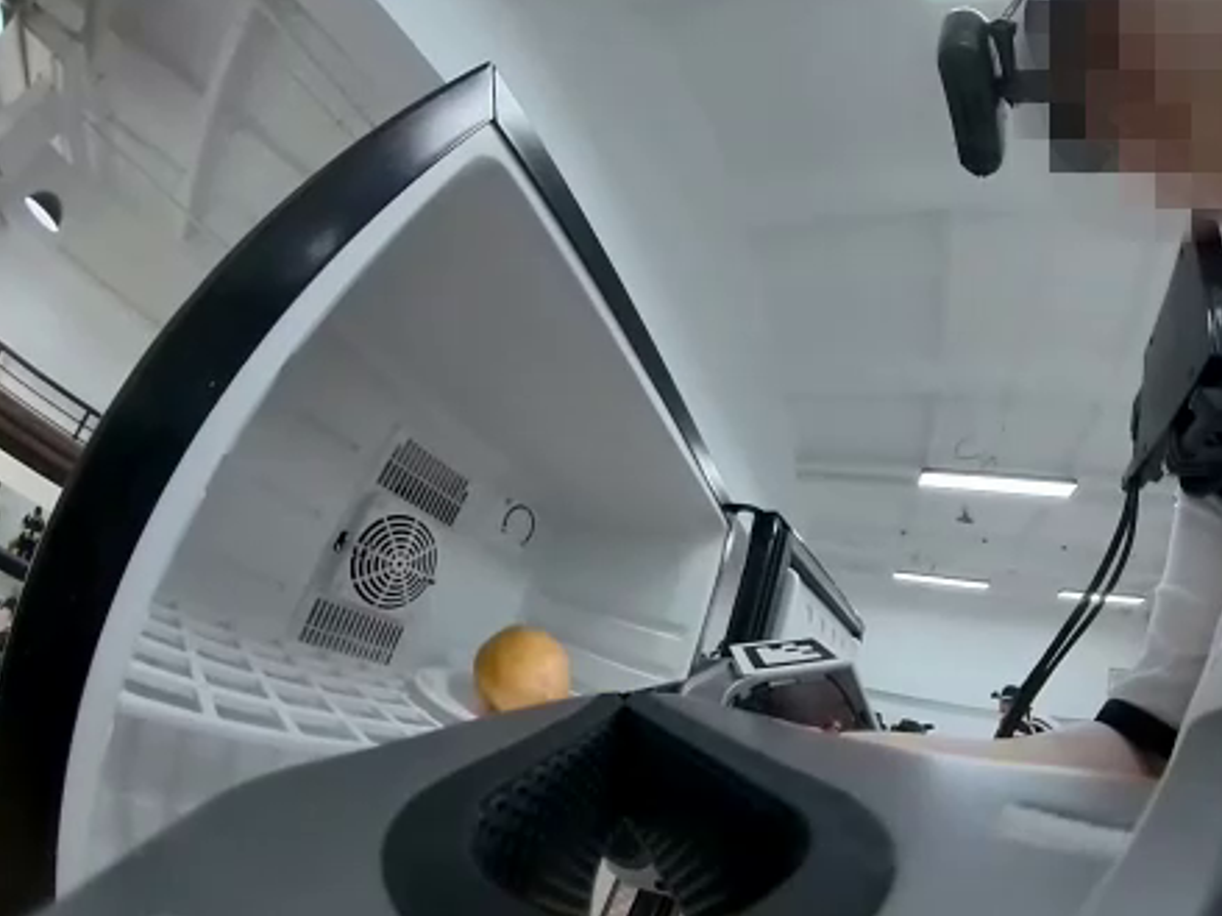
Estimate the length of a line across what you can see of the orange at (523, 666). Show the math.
True size ≈ 7.6 cm
Edges: (475, 672), (569, 661)
Apparent size = √((569 - 475)² + (672 - 661)²) = 95 px
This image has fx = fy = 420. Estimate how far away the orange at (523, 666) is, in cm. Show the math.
Depth = focal length · true size / apparent size = 420 · 7.6 / 95 = 33.6 cm
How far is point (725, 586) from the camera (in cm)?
39.3
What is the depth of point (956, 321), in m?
2.409
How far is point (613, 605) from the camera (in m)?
0.412
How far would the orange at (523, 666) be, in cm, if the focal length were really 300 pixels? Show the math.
Depth = focal length · true size / apparent size = 300 · 7.6 / 95 = 24.0 cm
